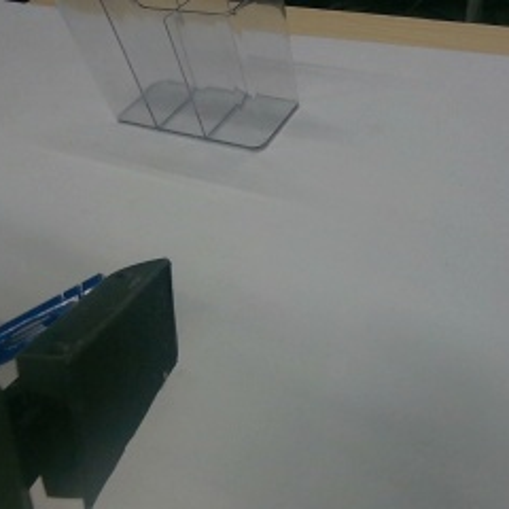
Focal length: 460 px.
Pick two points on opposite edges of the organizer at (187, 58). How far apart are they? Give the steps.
Physical size ≈ 13.4 cm
Edge pixels: (92, 74), (293, 74)
Size in the image = 293 - 92 = 201 px
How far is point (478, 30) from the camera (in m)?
0.41
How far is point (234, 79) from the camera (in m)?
0.26
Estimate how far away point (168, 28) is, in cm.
24.9
